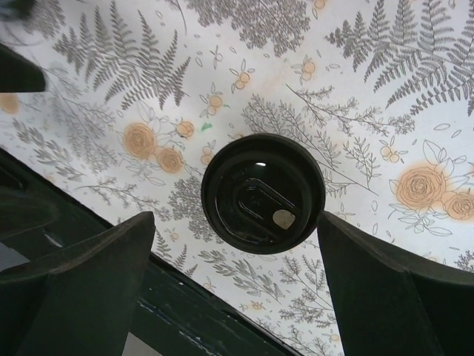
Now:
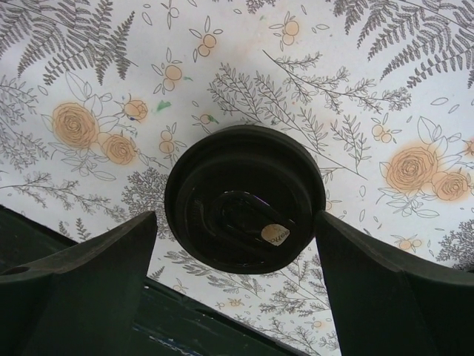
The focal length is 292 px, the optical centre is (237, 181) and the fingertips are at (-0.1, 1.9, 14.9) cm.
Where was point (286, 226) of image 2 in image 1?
[292, 212]
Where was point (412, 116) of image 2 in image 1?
[417, 139]
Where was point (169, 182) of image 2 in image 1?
[204, 179]
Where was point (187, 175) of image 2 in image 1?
[217, 169]
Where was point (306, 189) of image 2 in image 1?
[308, 185]
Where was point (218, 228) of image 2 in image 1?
[238, 208]
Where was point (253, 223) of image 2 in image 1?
[266, 207]
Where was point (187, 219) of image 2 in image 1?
[217, 201]
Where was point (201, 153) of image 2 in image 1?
[229, 154]
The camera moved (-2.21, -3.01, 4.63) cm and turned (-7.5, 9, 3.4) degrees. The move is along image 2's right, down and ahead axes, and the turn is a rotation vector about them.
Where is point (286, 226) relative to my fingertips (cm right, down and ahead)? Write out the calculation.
Match in image 1: (292, 212)
Lens distortion: small
Corrected for the turn = (292, 212) rotated by (7.5, -9, -3.4) degrees = (246, 172)
Parallax in y = 172 − 226 = -54 px
Pixels from centre = 172 − 181 = -9 px
Depth = (focal length × move down − pixels from centre × move ahead) ÷ parallax = (292 × (-3.01) − (-9) × 4.63) ÷ (-54) = (-878.92 − (-41.67)) ÷ (-54) = -837.25 ÷ (-54) = 15.5 cm
Right of the camera = (x − centre x) × depth ÷ focal length = (286 − 237) × 15.5 ÷ 292 = 2.6 cm
Down from the camera = (y − centre y) × depth ÷ focal length = (226 − 181) × 15.5 ÷ 292 = 2.4 cm
Offset = (right, down, depth) − fingertips = (2.6, 2.4, 15.5) − (-0.1, 1.9, 14.9) = (2.7, 0.5, 0.6) cm
Is that point where the fingertips would close? maybe
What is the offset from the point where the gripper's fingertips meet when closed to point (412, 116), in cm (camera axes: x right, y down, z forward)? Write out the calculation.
Match in image 1: (417, 139)
Lens distortion: small
Corrected for the turn = (417, 139) rotated by (7.5, -9, -3.4) degrees = (359, 95)
Parallax in x = 359 − 412 = -53 px
Pixels from centre = 359 − 237 = 122 px
Depth = (focal length × move right − pixels from centre × move ahead) ÷ parallax = (292 × (-2.21) − 122 × 4.63) ÷ (-53) = (-645.32 − 564.86) ÷ (-53) = -1210.18 ÷ (-53) = 22.8 cm
Right of the camera = (x − centre x) × depth ÷ focal length = (412 − 237) × 22.8 ÷ 292 = 13.7 cm
Down from the camera = (y − centre y) × depth ÷ focal length = (116 − 181) × 22.8 ÷ 292 = -5.1 cm
Offset = (right, down, depth) − fingertips = (13.7, -5.1, 22.8) − (-0.1, 1.9, 14.9) = (13.8, -7.0, 7.9) cm
Is that point where the fingertips would close? no
